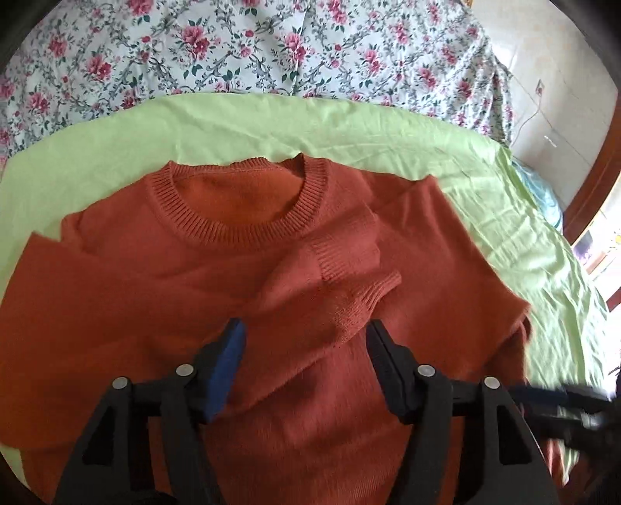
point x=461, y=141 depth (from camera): 491 millimeters
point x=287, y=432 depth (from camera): 108 millimeters
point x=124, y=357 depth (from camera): 109 millimeters
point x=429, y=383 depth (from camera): 61 millimeters
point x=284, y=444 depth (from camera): 104 millimeters
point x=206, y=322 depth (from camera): 138 millimeters
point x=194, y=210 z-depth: 179 millimeters
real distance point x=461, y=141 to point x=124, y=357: 764 millimeters
